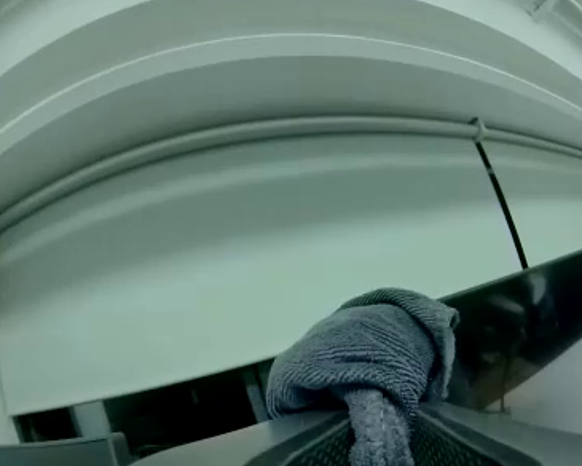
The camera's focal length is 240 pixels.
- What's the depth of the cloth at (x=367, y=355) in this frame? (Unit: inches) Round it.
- 3 in.
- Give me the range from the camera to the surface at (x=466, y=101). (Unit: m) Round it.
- 0.63 m.
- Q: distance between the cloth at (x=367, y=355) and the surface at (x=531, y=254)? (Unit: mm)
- 911 mm.
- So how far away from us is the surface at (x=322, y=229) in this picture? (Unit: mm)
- 595 mm.
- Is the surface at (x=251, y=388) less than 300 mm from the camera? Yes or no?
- No.
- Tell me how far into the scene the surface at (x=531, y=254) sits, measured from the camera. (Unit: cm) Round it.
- 55 cm.
